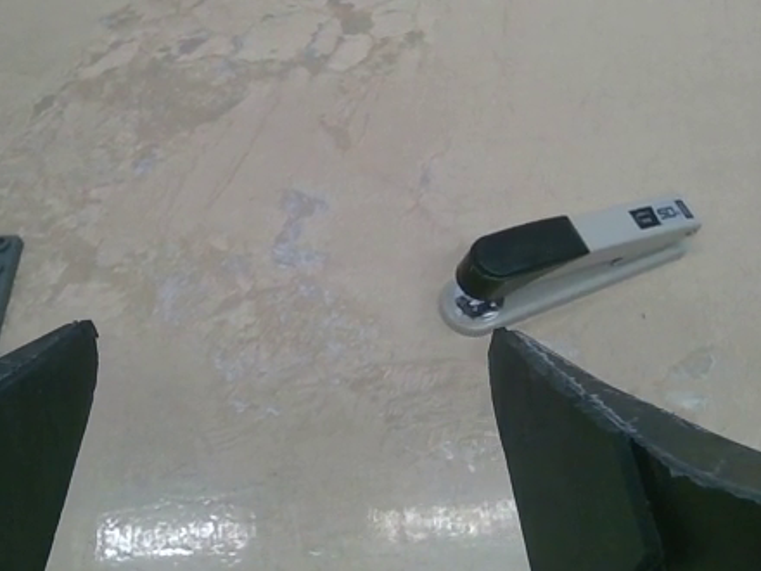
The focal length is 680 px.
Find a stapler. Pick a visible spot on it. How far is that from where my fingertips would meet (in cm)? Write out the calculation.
Where the fingertips would meet: pixel (291, 345), depth ≈ 14.8 cm
Stapler: pixel (523, 270), depth ≈ 33.7 cm
Ahead = object depth − fingertip depth = 33.7 − 14.8 = 18.9 cm
Right of the fingertips ≈ 10.5 cm
Down from the fingertips ≈ -0.6 cm
Total distance = √(ahead² + right² + down²) = √(18.9² + 10.5² + (-0.6)²) = 21.6 cm
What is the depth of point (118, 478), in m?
0.35
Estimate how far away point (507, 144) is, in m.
0.45
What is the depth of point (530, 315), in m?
0.39
